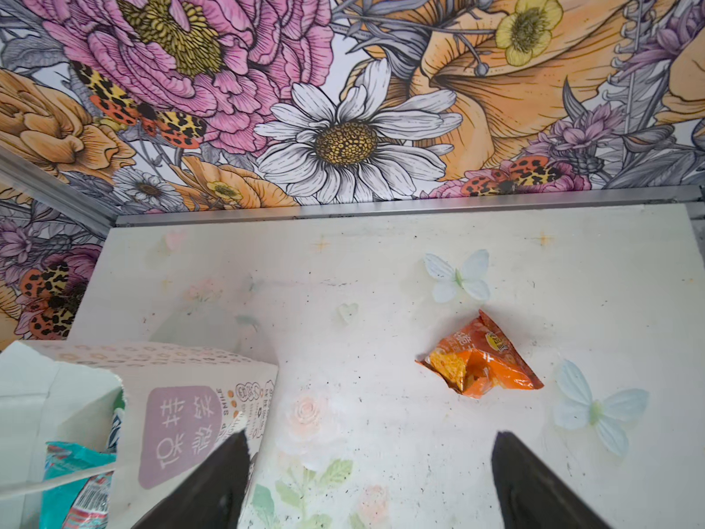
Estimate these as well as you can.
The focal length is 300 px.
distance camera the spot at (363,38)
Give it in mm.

about 329 mm

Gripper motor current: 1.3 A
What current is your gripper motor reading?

My gripper motor current reads 1.3 A.

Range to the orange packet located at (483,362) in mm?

about 346 mm

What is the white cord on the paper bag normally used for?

Carrying the bag

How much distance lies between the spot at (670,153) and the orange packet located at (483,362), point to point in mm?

about 399 mm

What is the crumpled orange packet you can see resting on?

It is resting on a white surface decorated with flowers and butterflies.

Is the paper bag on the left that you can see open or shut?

The paper bag is open at the top.

